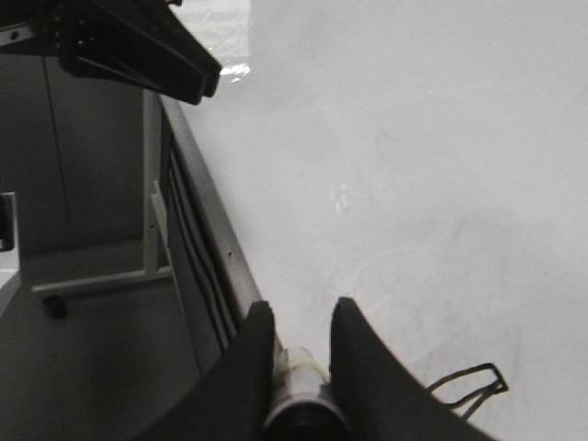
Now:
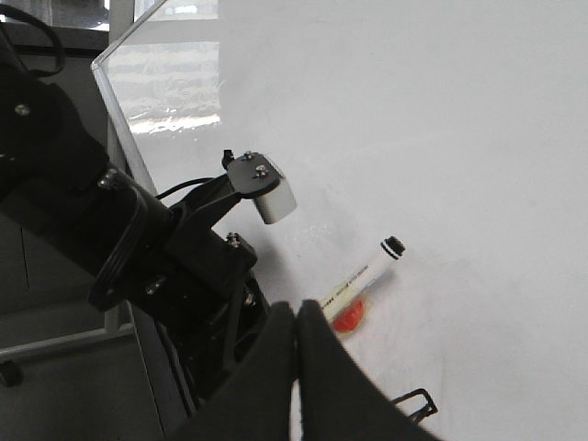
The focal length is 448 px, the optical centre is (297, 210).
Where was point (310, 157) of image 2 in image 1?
[362, 99]
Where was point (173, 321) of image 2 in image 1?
moved
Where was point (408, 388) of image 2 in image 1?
[473, 361]
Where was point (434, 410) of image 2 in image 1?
[504, 388]
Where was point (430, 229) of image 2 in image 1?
[506, 184]
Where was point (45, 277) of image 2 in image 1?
[85, 218]
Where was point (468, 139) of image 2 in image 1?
[557, 78]
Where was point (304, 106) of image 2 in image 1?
[357, 40]
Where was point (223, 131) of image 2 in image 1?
[265, 70]
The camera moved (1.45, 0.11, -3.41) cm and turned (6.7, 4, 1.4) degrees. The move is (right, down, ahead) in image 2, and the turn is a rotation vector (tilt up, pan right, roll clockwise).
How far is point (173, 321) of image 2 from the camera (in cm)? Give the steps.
In image 1: it moved, so can't triangulate
Estimated depth ≈ 25.9 cm
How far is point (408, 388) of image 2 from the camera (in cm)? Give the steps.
In image 1: (473, 361)
Lens distortion: small
Without the rotation = (473, 361) rotated by (-6.7, -4, -1.4) degrees = (449, 413)
Shift in x = 449 - 408 = 41 px
Pixels from centre = 449 - 297 = 152 px
Depth = (focal length * move right - pixels from centre * move ahead) / shift = (448 * 1.45 - 152 * (-3.41)) / 41 = (649.6 - (-518.32)) / 41 = 1167.92 / 41 = 28.5 cm
